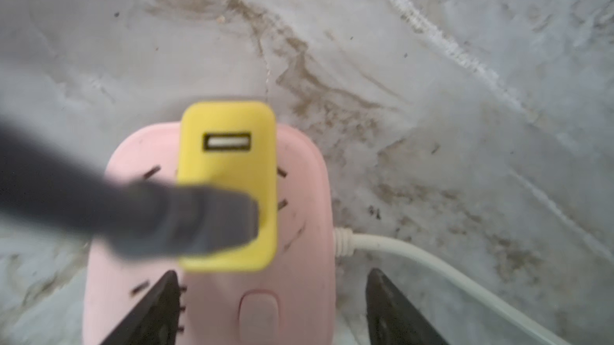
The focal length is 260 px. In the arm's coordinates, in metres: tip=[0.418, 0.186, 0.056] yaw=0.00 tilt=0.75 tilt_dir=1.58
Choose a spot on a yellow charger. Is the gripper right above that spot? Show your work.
Yellow charger: pixel (228, 131)
Spot straight below the gripper: (275, 280)
Offset right in the picture ≈ -0.012 m
Offset up in the picture ≈ 0.042 m
Picture right, in the arm's axes = (cos(yaw), sin(yaw)) = (cos(0.00), sin(0.00)) = (1.000, 0.000)
Picture up, in the arm's axes = (-sin(yaw), cos(yaw)) = (0.000, 1.000)
Move = offset right · picture right + offset up · picture up = -0.012 · (1.000, 0.000) + 0.042 · (0.000, 1.000) = (-0.012, 0.042) m
Goal = tip + move = (0.418, 0.186) + (-0.012, 0.042) = (0.406, 0.228) m
Distance to move = √((-0.012)² + 0.042²) = 0.044 m
Lined up (within 0.02 m)? 0.044 ≥ 0.02, so no
